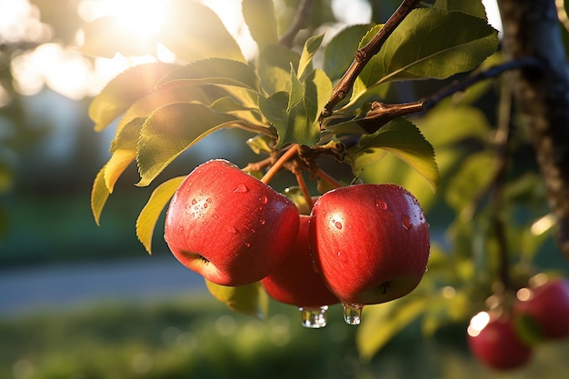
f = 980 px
Which is the closer of the two, the thin twig at 479,78 or the ripe apple at 229,224? Format: JSON
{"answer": "ripe apple"}
How far is the point at 196,229 from where the picture was taken (mm)? Format: JSON
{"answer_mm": 541}
Depth estimate for the apple stem at 280,164, please. Use mm. Format: JSON
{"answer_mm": 578}
